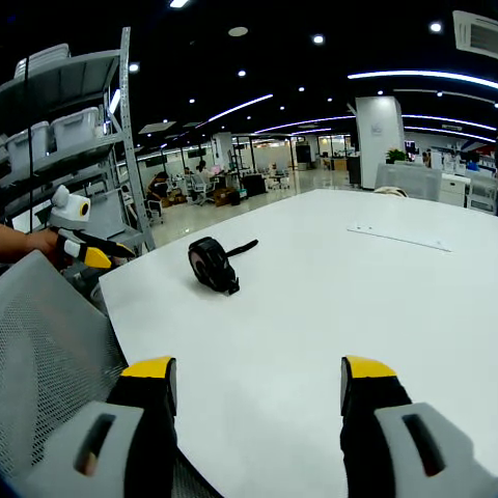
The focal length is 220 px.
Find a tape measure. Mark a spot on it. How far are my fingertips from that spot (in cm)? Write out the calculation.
Where the fingertips would meet: at (265, 358), depth ≈ 12.5 cm
Tape measure: at (213, 265), depth ≈ 35.7 cm
Ahead = object depth - fingertip depth = 35.7 - 12.5 = 23.2 cm
Right of the fingertips ≈ -8.0 cm
Down from the fingertips ≈ -5.0 cm
Straight-line distance = √(ahead² + right² + down²) = √(23.2² + (-8.0)² + (-5.0)²) = 25.0 cm
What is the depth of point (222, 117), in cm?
517.2
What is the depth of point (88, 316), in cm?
27.5
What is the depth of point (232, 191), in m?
4.716
